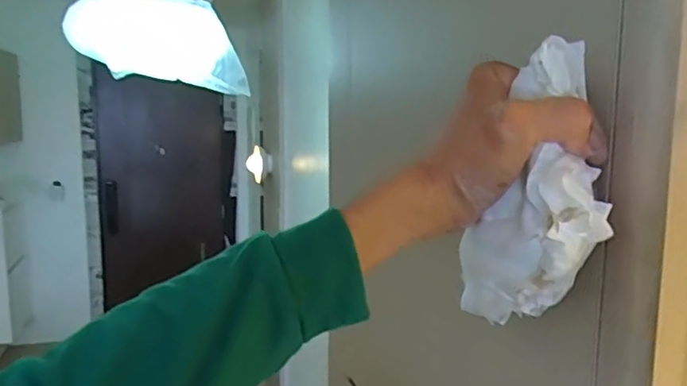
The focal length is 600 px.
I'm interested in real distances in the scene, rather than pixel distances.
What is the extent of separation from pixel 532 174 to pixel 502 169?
17mm

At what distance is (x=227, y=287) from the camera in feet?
1.00

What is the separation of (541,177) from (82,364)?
0.813ft

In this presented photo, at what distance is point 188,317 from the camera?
0.30 meters

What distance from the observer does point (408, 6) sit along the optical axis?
0.88 metres

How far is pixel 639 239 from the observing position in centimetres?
31.0

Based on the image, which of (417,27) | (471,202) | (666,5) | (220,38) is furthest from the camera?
(220,38)

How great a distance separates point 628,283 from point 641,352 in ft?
0.12

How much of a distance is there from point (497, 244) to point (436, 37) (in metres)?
0.63

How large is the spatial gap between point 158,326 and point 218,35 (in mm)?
1887

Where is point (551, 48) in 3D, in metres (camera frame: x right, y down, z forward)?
(0.107, -0.075, 0.308)

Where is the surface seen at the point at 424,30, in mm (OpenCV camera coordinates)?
(123, -248, 910)

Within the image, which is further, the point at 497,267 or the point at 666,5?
the point at 497,267

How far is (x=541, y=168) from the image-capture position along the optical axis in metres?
0.31

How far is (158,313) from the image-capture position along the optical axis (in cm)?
30.4

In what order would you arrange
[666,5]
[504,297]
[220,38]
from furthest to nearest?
[220,38], [504,297], [666,5]

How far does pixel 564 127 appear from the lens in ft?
0.98

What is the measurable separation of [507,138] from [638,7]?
9.1 centimetres

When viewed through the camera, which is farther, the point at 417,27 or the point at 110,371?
the point at 417,27

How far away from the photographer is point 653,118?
295mm

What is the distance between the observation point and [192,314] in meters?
0.30

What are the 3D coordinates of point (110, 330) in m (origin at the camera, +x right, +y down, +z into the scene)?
(-0.117, 0.069, 0.300)

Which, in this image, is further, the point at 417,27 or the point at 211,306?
the point at 417,27
